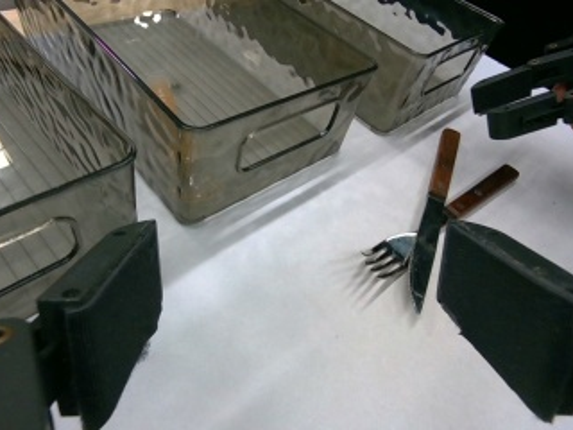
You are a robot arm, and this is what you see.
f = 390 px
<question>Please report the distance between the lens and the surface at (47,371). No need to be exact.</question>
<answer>6 cm</answer>
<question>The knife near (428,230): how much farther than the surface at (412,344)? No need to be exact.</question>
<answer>5 cm</answer>
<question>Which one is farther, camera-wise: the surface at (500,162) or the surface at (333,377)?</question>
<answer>the surface at (500,162)</answer>
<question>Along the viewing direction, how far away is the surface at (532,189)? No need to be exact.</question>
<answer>34 cm</answer>
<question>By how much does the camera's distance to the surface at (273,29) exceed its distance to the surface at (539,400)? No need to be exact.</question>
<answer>25 cm</answer>
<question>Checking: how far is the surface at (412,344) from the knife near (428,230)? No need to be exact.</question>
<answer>8 cm</answer>
